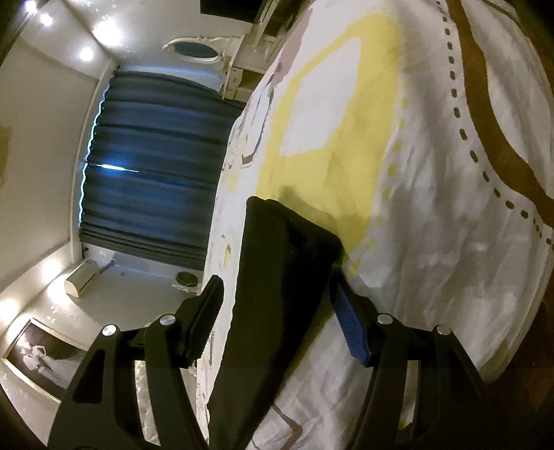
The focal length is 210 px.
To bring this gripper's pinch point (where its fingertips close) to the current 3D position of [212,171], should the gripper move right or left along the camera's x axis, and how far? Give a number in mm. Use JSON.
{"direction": "left", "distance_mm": 979}

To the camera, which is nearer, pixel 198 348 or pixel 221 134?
pixel 198 348

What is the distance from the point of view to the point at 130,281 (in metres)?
2.734

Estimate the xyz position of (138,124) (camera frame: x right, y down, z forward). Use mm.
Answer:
(-2151, -1534, 2491)

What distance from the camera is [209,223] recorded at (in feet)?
10.349

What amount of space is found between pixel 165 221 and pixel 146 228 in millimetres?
368

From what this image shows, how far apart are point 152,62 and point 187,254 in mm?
3246

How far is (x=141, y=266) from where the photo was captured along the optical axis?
10.005 feet

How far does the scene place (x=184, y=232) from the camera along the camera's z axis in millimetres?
3086

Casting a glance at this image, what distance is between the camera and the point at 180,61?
2.181 meters

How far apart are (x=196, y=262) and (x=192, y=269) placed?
5.62 inches

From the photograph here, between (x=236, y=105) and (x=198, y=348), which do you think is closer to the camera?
(x=198, y=348)

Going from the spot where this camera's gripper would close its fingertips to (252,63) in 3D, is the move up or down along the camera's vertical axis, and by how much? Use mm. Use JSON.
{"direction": "up", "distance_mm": 1638}

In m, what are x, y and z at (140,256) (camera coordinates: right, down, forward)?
(-2.303, 0.542, 2.971)

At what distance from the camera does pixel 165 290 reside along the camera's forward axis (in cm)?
279.4

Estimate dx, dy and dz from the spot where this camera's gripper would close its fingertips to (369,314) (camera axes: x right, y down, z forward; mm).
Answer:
(39, 4, -48)

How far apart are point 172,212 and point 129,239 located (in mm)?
950

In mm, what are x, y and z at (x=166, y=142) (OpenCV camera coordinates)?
(-1663, -1227, 2688)

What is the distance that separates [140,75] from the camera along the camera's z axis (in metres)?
2.250

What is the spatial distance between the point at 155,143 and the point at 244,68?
180.3 centimetres

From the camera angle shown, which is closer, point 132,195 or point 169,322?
point 169,322

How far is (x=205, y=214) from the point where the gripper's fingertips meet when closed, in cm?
318.1

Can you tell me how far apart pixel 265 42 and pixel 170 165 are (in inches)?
85.94

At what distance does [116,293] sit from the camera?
2297 mm

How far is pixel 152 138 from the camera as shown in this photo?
8.572 feet
